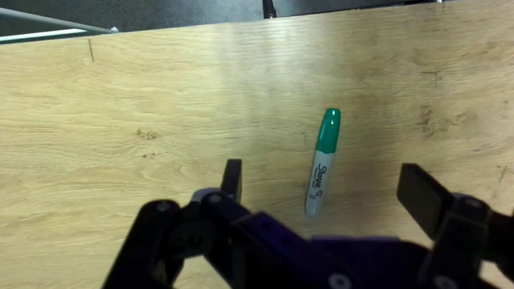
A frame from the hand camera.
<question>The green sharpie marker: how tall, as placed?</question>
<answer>1.9 cm</answer>
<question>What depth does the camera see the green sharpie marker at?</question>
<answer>34.0 cm</answer>
